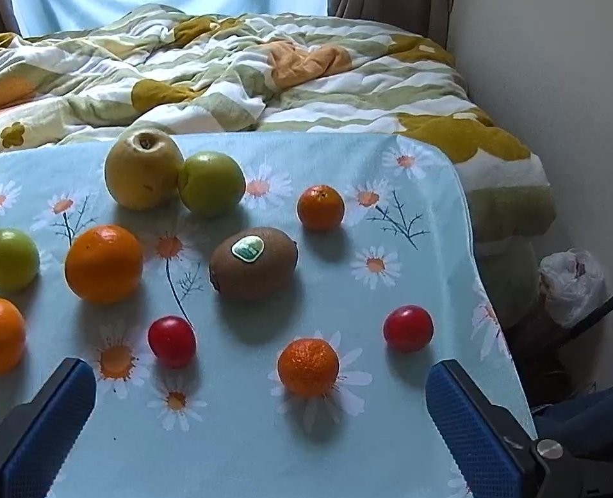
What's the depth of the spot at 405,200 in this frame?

34.8 centimeters from the camera.

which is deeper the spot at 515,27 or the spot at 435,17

The spot at 435,17 is the farther one.

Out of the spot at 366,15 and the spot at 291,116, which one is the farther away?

It's the spot at 366,15.

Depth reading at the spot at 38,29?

The depth is 120.8 centimeters.

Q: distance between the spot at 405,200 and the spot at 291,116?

About 49.1 centimeters.

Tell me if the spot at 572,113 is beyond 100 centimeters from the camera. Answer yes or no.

no

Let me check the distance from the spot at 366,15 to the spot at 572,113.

Around 88.6 centimeters, point to point.

